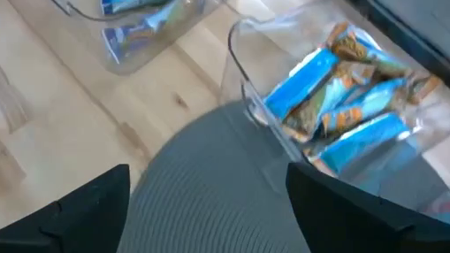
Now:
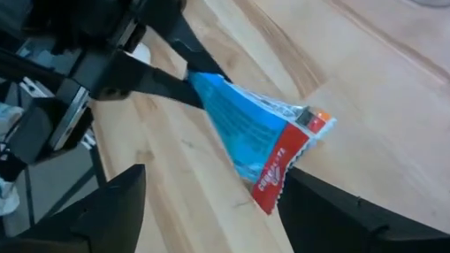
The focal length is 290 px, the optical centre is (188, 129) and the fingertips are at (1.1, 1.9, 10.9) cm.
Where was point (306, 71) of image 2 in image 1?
[17, 107]
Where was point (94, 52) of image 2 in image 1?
out of view
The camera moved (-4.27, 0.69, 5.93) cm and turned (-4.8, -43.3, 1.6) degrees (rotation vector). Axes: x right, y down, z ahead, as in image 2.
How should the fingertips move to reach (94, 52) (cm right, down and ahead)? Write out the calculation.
In image 1: out of view, so can't triangulate
Estimated depth ≈ 15.2 cm
Right of the camera = (x − centre x) × depth / focal length = (94 − 188) × 15.2 / 290 = -4.9 cm
Down from the camera = (y − centre y) × depth / focal length = (52 − 129) × 15.2 / 290 = -4.0 cm
Offset = (right, down, depth) − fingertips = (-4.9, -4.0, 15.2) − (1.1, 1.9, 10.9) = (-6.0, -5.9, 4.3) cm
Is that point where the fingertips would close? no
